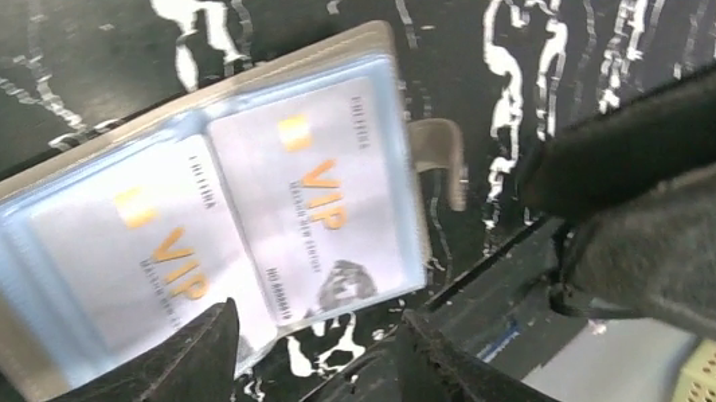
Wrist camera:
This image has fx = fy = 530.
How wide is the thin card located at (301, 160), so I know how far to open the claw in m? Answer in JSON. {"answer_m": 0.053}
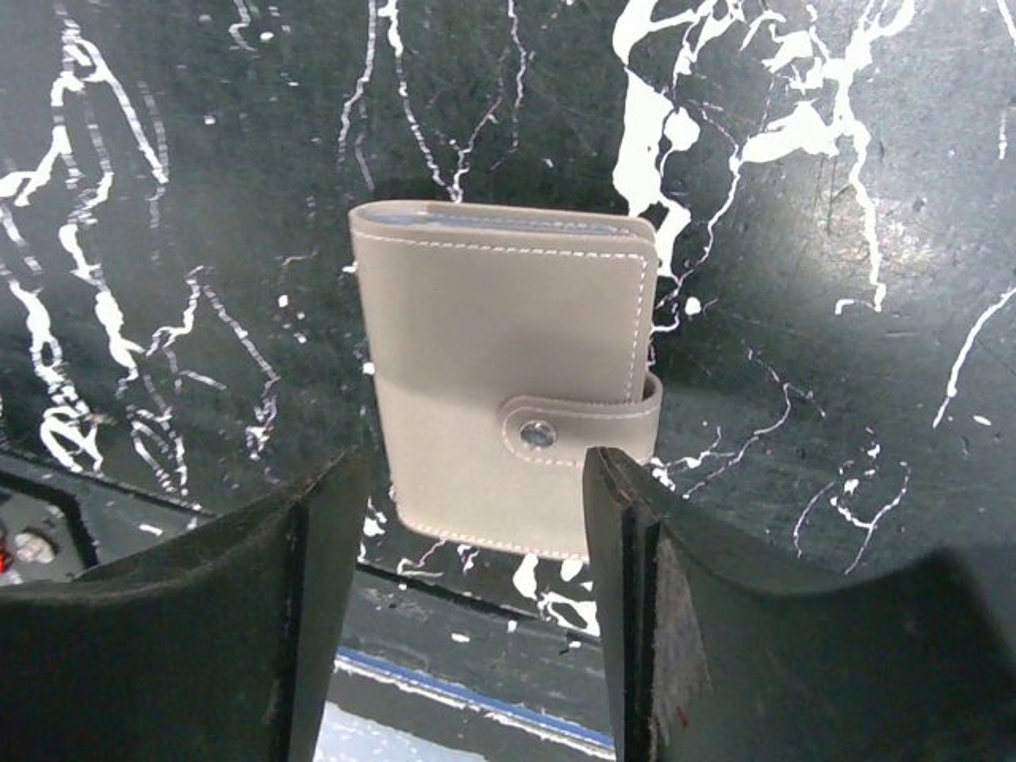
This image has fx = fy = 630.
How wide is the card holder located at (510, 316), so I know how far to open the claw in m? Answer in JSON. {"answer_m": 0.078}
